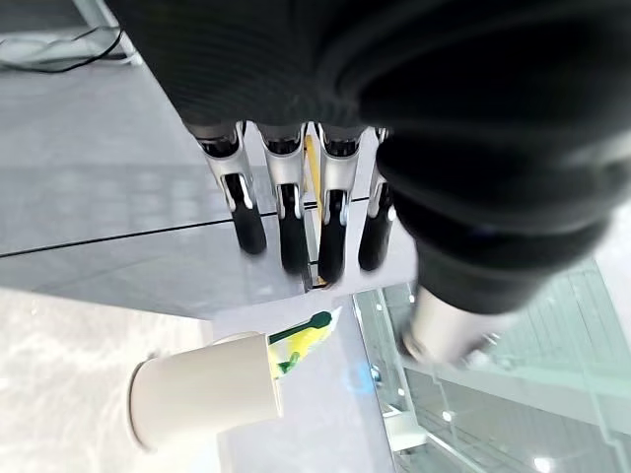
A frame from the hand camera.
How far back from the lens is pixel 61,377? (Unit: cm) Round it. 18 cm
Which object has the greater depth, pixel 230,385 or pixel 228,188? pixel 230,385
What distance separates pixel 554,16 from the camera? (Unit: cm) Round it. 4 cm
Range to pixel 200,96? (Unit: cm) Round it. 8 cm
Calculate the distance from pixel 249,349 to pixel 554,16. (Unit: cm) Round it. 33 cm
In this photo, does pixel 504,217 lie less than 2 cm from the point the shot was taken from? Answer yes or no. no
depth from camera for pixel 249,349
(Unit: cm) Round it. 32 cm
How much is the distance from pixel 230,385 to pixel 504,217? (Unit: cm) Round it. 30 cm
